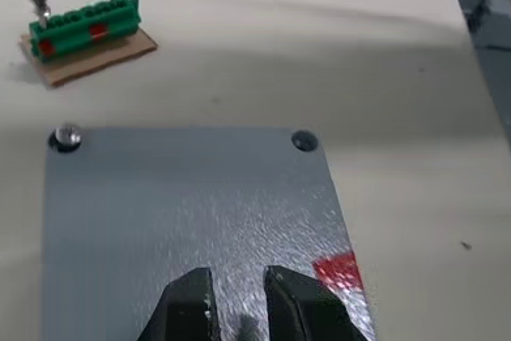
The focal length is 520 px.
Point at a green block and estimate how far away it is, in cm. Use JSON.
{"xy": [75, 30], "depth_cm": 20.6}
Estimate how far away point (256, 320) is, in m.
0.105
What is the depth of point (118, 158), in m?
0.127
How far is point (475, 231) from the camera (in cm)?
20.2
